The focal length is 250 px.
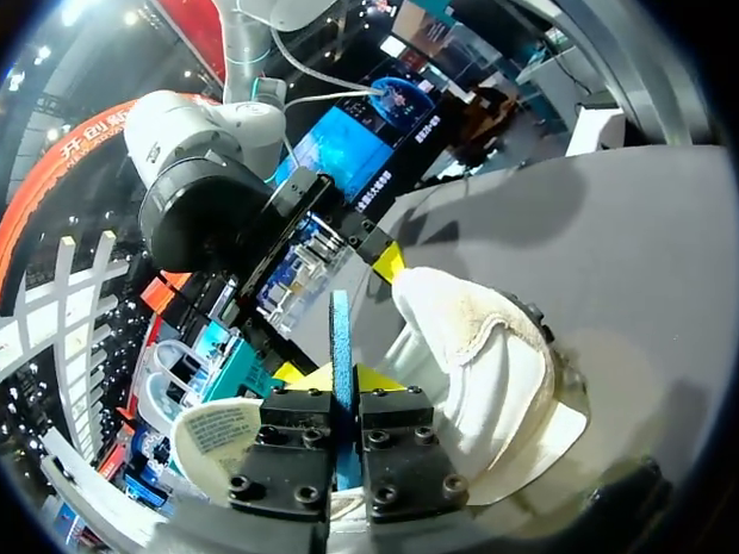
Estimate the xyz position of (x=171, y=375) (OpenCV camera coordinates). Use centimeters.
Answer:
(-416.4, 213.8, 381.2)

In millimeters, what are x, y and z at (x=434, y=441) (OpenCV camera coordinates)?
(21, 52, 66)

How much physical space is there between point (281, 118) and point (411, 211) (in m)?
0.428

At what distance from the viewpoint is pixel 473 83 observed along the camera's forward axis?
2984mm

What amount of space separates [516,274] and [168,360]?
238.86 inches

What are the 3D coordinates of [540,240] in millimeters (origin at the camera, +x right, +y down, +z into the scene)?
(161, -34, 196)

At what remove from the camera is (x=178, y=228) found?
10.1 cm

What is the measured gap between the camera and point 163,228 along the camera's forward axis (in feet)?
0.307

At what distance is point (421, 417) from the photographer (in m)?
0.074

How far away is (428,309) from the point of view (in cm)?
8.5

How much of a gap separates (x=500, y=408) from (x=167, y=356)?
6.075 meters

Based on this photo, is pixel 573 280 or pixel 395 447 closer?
pixel 395 447

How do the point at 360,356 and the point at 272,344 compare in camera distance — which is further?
the point at 360,356

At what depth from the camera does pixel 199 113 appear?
16.3 centimetres

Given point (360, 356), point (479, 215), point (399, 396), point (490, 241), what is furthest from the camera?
point (360, 356)

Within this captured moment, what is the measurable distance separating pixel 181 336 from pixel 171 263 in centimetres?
756.6

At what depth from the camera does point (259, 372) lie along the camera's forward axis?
0.511 m

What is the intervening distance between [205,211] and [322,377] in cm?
10.3

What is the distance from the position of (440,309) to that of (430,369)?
6.1 cm

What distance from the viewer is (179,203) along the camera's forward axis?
0.093m

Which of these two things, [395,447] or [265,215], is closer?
[395,447]

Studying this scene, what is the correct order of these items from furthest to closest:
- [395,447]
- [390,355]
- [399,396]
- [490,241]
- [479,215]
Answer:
1. [479,215]
2. [490,241]
3. [390,355]
4. [399,396]
5. [395,447]

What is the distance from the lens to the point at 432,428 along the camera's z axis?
0.070m
